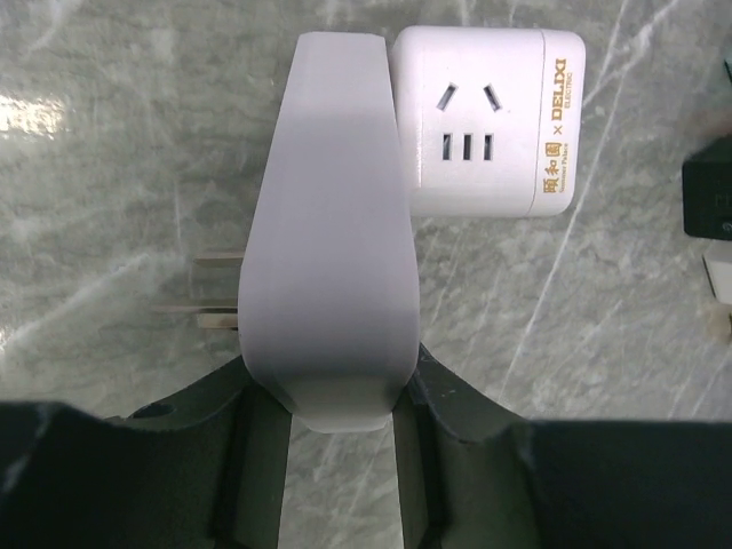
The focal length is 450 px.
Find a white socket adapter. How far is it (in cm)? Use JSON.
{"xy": [488, 97], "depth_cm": 13.1}
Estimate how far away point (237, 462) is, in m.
0.075
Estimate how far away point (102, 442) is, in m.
0.041
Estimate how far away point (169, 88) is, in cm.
15.2
